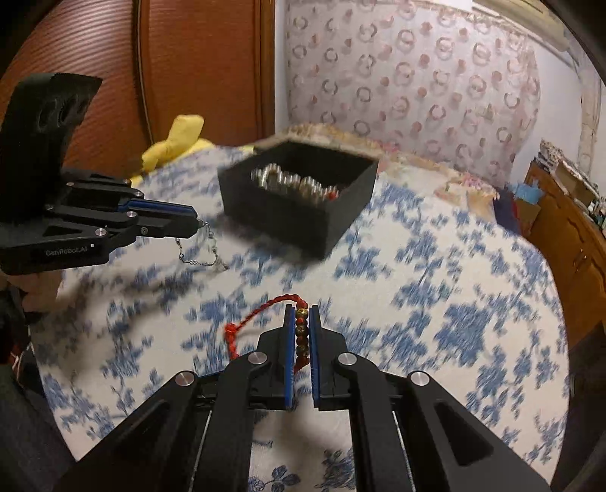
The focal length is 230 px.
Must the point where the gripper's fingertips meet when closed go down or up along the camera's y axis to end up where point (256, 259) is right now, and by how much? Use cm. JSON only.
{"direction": "up", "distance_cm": 3.3}

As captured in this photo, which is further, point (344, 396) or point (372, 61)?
point (372, 61)

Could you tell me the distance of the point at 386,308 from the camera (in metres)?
0.173

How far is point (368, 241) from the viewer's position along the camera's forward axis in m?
0.227

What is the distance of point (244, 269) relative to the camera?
202 mm

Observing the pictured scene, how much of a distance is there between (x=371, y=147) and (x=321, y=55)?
119.8cm

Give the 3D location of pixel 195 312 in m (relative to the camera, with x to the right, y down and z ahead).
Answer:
(-0.085, 0.046, 0.169)

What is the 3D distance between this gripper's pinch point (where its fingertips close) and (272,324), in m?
0.044

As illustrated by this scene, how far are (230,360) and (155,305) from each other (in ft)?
0.289

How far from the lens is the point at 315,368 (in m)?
0.078

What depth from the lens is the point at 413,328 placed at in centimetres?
15.9

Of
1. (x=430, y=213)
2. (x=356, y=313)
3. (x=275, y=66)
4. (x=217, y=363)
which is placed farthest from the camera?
(x=275, y=66)

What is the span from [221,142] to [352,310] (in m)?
1.184

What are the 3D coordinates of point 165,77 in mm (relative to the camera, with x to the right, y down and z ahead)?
(-539, -703, 598)

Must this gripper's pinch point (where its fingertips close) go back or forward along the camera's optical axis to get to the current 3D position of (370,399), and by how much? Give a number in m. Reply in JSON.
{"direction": "back", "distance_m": 0.070}

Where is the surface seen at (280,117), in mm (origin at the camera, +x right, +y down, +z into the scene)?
(-212, -1391, 2062)

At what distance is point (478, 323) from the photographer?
0.509 feet

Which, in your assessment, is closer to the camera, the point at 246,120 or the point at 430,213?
the point at 430,213

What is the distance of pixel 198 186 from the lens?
314 mm

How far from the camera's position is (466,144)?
1431mm

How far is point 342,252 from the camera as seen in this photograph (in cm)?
21.7

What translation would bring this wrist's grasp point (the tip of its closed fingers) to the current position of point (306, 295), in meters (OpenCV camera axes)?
(0.003, -0.005, 0.054)

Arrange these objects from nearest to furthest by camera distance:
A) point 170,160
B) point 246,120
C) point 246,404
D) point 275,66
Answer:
point 246,404, point 170,160, point 246,120, point 275,66

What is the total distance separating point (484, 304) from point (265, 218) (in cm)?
23.0

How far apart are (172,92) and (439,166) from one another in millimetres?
1406

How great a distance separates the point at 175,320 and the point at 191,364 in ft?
0.136

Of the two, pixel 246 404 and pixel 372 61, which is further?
pixel 372 61
